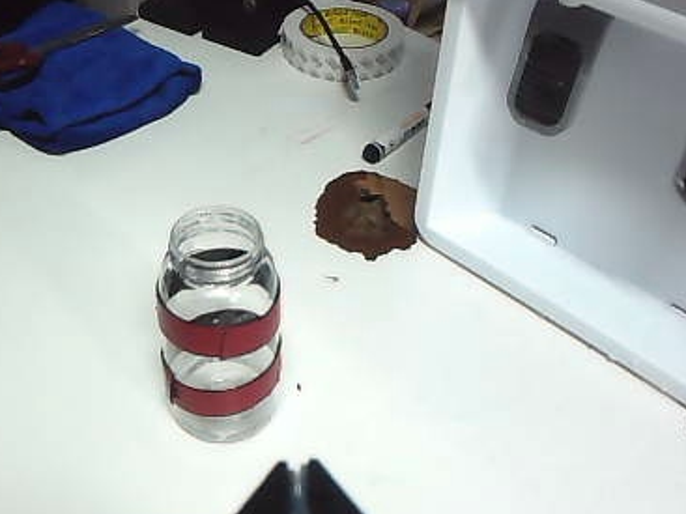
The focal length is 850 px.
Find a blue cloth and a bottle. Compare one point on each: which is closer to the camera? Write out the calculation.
Blue cloth: at (98, 88), depth ≈ 69.8 cm
Bottle: at (219, 281), depth ≈ 40.1 cm
Compare the depths: 40.1 < 69.8
Closer: bottle
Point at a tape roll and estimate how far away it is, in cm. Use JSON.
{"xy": [369, 32], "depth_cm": 81.4}
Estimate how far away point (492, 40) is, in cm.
49.6
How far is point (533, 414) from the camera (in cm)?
48.8
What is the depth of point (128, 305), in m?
0.551
